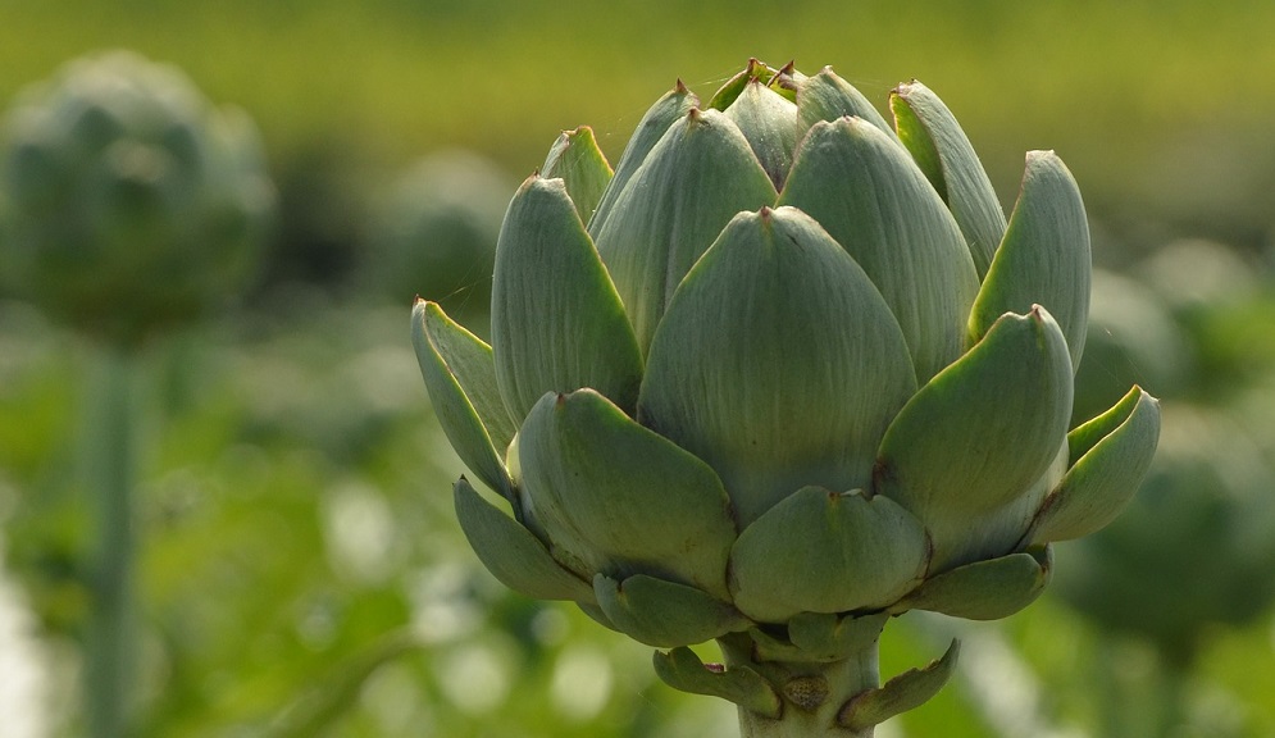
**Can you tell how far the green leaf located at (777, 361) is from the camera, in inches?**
14.3 inches.

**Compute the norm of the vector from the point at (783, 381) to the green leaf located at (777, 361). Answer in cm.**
0.3 centimeters.

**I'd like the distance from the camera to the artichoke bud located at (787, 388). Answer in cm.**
36.5 centimeters.

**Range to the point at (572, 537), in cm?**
38.0 centimeters.

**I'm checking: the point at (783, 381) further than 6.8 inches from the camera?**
Yes.

